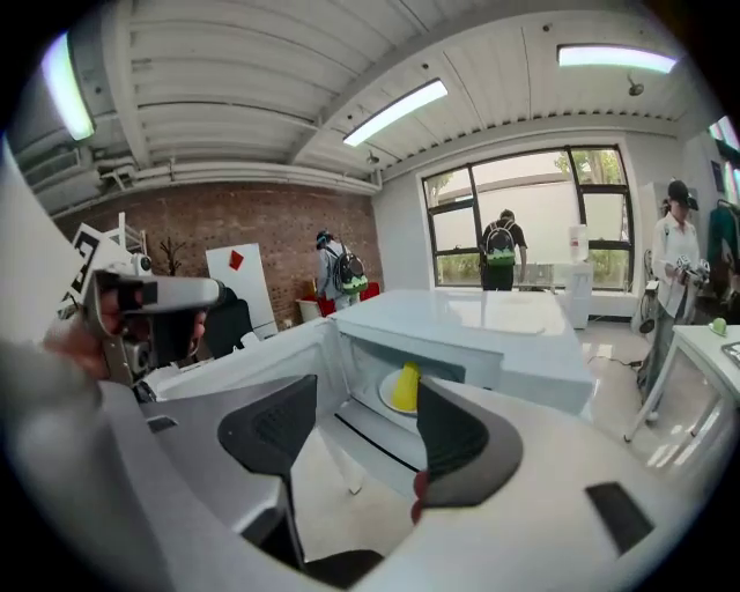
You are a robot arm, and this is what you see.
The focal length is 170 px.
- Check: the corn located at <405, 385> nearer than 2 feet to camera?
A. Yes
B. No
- A
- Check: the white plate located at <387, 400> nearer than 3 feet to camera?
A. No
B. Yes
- B
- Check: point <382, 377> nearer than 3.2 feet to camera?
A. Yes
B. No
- A
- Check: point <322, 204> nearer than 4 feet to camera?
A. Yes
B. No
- B
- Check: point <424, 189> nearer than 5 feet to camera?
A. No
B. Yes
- A
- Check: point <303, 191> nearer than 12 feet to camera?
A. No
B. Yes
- B
